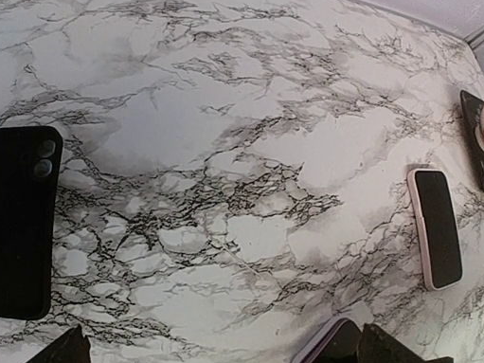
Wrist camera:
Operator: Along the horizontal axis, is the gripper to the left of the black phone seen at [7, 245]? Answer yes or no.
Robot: No
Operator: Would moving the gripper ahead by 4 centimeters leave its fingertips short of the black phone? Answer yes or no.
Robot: Yes
